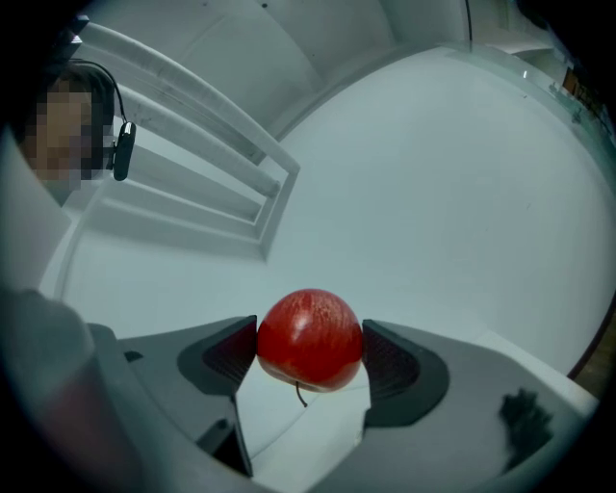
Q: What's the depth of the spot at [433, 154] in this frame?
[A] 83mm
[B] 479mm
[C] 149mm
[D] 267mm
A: B
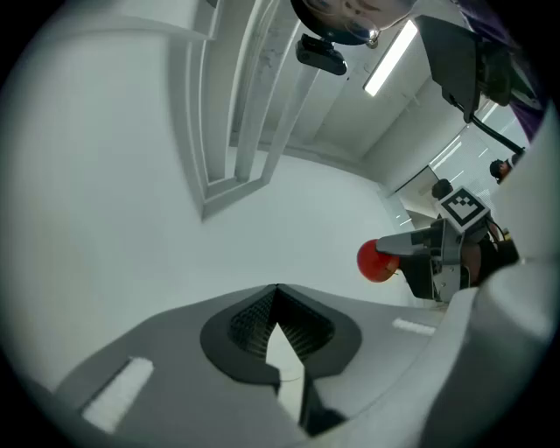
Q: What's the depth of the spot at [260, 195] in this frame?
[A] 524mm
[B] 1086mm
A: B
